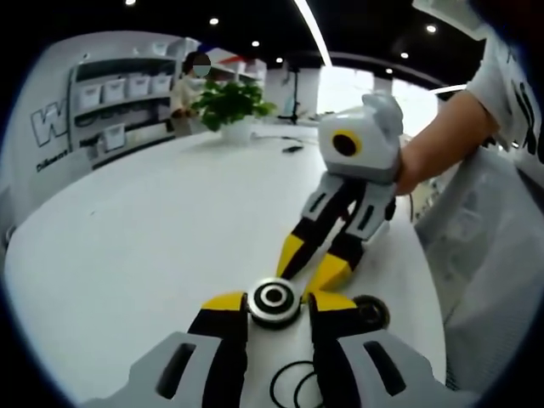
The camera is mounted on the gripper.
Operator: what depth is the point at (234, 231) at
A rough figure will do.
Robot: 23 centimetres
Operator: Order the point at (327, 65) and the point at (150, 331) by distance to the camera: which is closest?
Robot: the point at (150, 331)
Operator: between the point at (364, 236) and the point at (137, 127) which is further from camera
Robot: the point at (137, 127)
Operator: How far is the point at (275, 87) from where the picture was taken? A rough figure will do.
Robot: 407 centimetres
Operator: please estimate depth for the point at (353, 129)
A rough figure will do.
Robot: 13 centimetres
